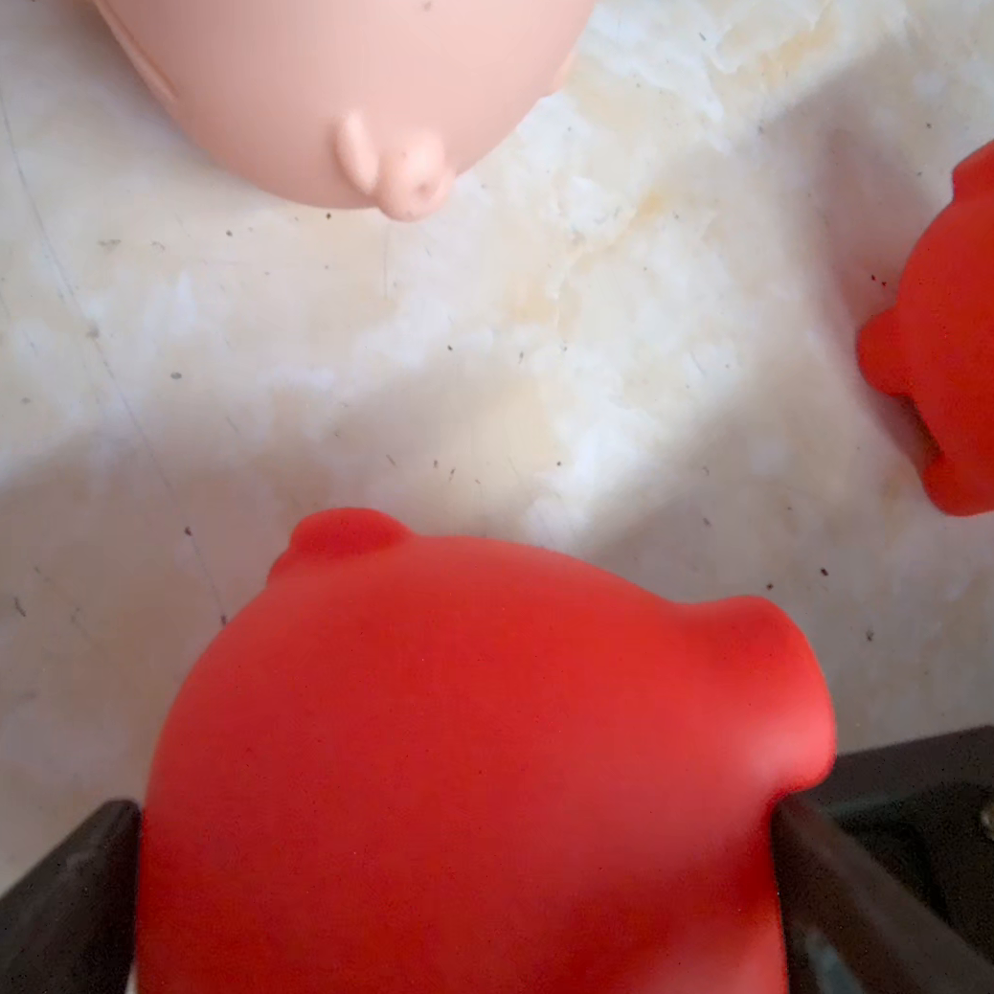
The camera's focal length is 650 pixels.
Nearest to the fingers out of the pale pink piggy bank at (348, 39) and the red piggy bank at (482, 757)? Answer: the red piggy bank
